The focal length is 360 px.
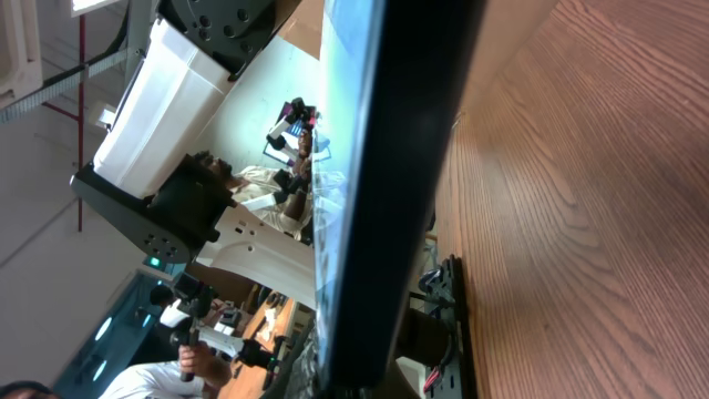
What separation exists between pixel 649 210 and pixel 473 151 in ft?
1.324

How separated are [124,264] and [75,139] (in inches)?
58.22

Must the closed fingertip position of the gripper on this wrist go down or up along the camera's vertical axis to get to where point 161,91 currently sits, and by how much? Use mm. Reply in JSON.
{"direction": "up", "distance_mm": 109}

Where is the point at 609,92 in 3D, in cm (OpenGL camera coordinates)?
(33.3, 13.6, -45.7)

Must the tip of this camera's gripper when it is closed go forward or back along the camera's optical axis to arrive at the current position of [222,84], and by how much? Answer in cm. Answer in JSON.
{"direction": "forward", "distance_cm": 14.3}

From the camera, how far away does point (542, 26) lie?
0.704 meters

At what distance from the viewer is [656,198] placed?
0.340 meters

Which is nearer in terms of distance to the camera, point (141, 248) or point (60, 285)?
point (141, 248)

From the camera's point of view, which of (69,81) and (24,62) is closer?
(24,62)

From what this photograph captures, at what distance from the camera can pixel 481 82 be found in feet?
2.669

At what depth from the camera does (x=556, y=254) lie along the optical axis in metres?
0.417

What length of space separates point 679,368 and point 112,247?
487.2 centimetres

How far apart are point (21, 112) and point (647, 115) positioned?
134.12 inches

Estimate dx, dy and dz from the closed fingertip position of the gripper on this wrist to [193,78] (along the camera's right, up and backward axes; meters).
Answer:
(-0.104, 0.114, -0.142)

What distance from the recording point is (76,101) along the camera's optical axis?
3287 millimetres

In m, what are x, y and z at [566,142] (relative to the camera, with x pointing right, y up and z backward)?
(0.296, 0.076, -0.490)

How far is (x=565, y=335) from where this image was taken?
359 millimetres

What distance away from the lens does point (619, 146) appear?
40.5 cm

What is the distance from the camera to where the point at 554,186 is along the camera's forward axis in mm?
470

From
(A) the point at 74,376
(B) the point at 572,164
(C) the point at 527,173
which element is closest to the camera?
(B) the point at 572,164

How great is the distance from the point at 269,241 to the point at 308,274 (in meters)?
0.056

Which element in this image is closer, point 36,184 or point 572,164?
point 572,164

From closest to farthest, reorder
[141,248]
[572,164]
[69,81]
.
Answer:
1. [141,248]
2. [572,164]
3. [69,81]

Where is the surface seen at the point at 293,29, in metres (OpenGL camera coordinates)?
(-0.123, 0.358, -0.759)

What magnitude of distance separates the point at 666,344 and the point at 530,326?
13.5cm

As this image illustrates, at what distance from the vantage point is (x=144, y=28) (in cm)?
320.0

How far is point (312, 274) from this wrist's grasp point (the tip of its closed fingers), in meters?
0.312
